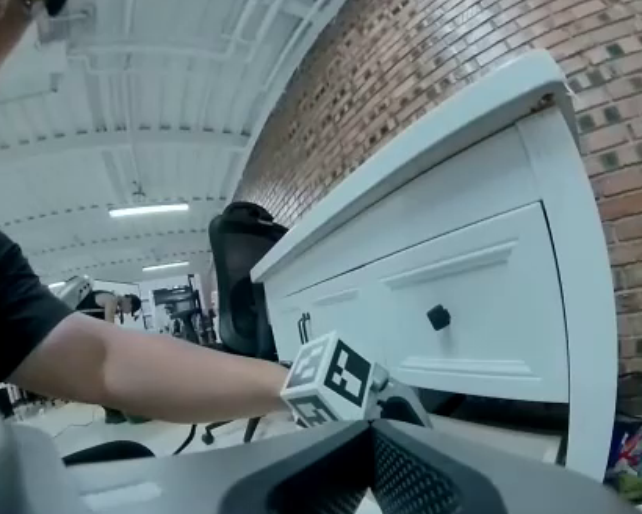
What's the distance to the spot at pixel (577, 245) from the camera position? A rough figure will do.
About 15 cm

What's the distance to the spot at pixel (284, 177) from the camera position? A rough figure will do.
About 197 cm

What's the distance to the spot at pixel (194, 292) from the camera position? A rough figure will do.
About 471 cm

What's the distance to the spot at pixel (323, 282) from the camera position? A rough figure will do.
About 56 cm

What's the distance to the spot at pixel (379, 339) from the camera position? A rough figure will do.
About 40 cm

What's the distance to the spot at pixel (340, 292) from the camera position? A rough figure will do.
About 50 cm

